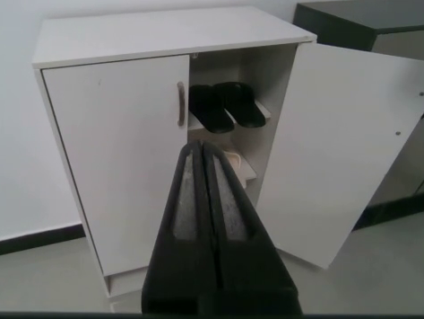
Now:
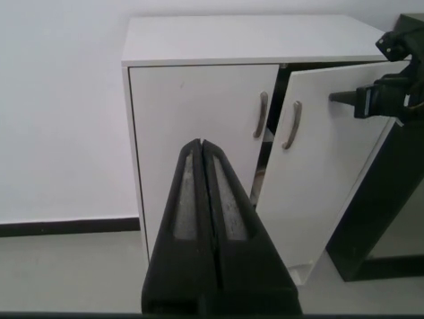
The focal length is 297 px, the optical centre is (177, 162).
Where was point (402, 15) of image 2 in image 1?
[298, 4]
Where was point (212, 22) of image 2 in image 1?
[128, 20]
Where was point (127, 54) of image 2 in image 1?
[39, 56]
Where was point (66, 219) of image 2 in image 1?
[9, 237]
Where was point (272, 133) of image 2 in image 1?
[198, 119]
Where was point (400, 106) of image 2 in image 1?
moved
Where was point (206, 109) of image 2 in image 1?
[128, 103]
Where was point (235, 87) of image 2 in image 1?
[152, 80]
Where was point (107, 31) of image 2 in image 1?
[21, 36]
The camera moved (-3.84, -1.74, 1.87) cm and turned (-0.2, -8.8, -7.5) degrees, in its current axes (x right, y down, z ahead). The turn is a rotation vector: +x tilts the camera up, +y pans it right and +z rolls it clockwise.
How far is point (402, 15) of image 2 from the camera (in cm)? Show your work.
Same point in image 1: (298, 4)
Lens distortion: small
Corrected for the turn = (298, 4) rotated by (0.2, 8.8, 7.5) degrees = (378, 11)
Shift in x = 378 - 402 = -24 px
Pixels from centre = 378 - 177 = 201 px
Depth = (focal length × move right - pixels from centre × move ahead) / shift = (297 × (-3.84) - 201 × 1.87) / (-24) = (-1140.48 - 375.87) / (-24) = -1516.35 / (-24) = 63.2 cm
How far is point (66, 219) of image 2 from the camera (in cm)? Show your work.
Same point in image 1: (9, 237)
Lens distortion: small
Corrected for the turn = (9, 237) rotated by (0.2, 8.8, 7.5) degrees = (57, 212)
Shift in x = 57 - 66 = -9 px, too small to triangulate
Estimated depth ≈ 97.3 cm
